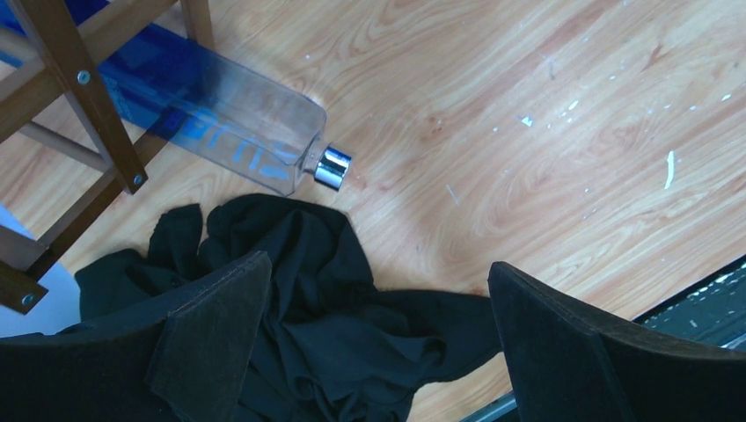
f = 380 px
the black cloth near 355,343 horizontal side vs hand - Left
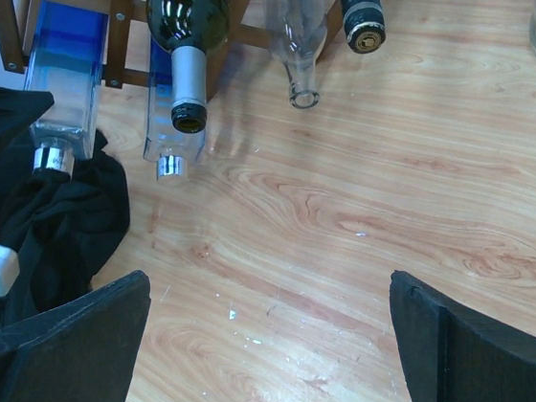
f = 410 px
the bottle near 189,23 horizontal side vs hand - Left
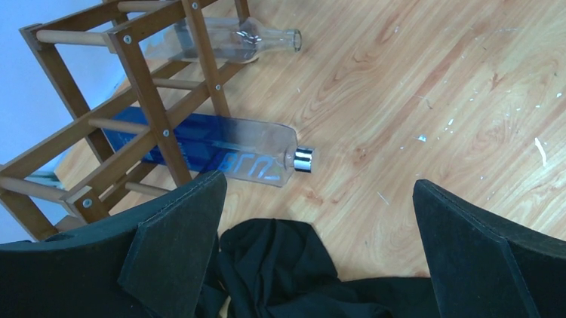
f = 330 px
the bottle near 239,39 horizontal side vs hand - Left
